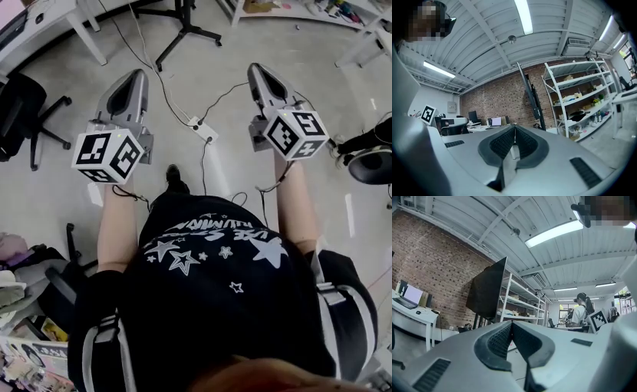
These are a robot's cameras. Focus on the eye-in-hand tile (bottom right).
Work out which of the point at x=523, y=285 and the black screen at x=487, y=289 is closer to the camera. the black screen at x=487, y=289
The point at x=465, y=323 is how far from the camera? 127.9 centimetres
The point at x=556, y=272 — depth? 244.6 centimetres
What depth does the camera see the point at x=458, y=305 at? 119.0 centimetres
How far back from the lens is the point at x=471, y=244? 128.6 centimetres
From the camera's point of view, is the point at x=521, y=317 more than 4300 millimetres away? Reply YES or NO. NO
